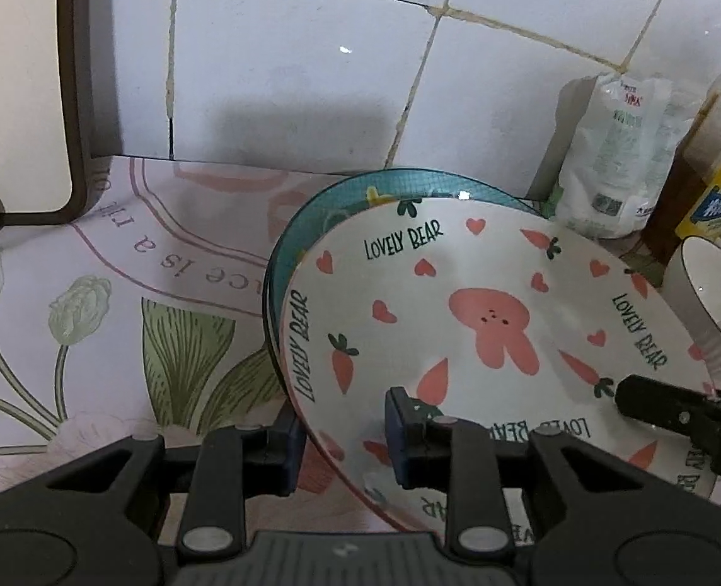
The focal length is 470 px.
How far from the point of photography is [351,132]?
0.997 feet

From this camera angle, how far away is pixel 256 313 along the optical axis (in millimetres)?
235

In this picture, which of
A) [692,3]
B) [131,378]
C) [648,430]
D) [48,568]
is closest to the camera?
[48,568]

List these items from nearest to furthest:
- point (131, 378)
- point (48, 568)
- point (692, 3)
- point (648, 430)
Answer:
point (48, 568)
point (648, 430)
point (131, 378)
point (692, 3)

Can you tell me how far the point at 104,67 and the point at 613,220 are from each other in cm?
36.7

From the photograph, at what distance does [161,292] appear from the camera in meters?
0.228

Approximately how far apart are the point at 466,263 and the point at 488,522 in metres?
0.175

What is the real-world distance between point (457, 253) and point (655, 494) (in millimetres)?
174

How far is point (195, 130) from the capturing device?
28.1 cm

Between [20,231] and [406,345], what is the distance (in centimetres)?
22.8

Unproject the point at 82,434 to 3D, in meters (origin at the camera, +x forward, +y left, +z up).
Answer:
(0.174, 0.121, -0.063)

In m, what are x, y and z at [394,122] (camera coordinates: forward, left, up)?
(0.302, -0.023, 0.115)

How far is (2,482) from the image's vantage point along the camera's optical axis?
147mm

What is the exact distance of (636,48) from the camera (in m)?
0.264

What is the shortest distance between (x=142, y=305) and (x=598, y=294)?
0.234 meters

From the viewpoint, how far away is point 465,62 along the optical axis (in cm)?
27.1

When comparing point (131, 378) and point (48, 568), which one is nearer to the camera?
point (48, 568)

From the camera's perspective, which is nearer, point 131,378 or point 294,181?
point 131,378

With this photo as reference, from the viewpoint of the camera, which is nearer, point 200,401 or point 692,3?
point 200,401

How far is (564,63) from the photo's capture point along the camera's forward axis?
10.81 inches

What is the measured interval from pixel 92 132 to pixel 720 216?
50.4 cm

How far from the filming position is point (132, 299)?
0.221 m

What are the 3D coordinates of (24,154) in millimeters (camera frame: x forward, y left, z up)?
(200, 182, 76)
